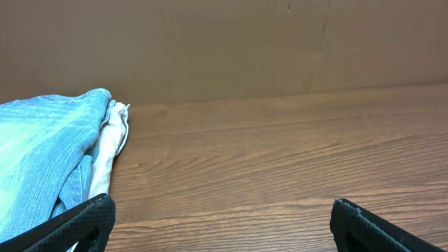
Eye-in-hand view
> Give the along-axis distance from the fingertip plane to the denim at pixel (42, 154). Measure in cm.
18.0 cm
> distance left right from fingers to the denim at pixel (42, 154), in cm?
Left 24.1 cm
